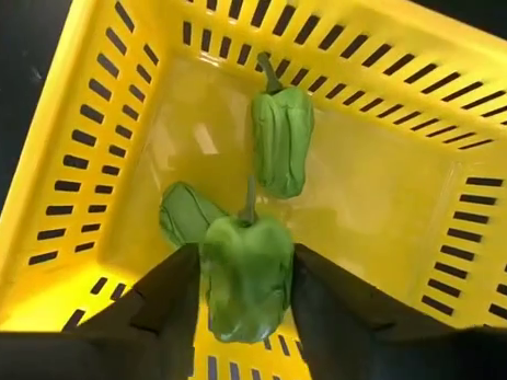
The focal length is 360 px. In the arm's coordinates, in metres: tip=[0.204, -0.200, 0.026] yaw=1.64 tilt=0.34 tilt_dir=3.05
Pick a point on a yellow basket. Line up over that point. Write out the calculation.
Yellow basket: pixel (388, 197)
Spot straight below the gripper: (247, 262)
Error right in the image ≈ 0.059 m
Error up in the image ≈ 0.019 m
Image right, in the arm's axes = (cos(yaw), sin(yaw)) = (cos(1.64), sin(1.64)) = (-0.069, 0.998)
Image up, in the arm's axes = (-sin(yaw), cos(yaw)) = (-0.998, -0.069)
Move = error right · image right + error up · image up = 0.059 · (-0.069, 0.998) + 0.019 · (-0.998, -0.069) = (-0.023, 0.058) m
Target = tip + move = (0.204, -0.200) + (-0.023, 0.058) = (0.181, -0.142) m
Distance to move = √((-0.023)² + 0.058²) = 0.062 m
Lined up already (within 0.02 m)? 0.062 ≥ 0.02, so no
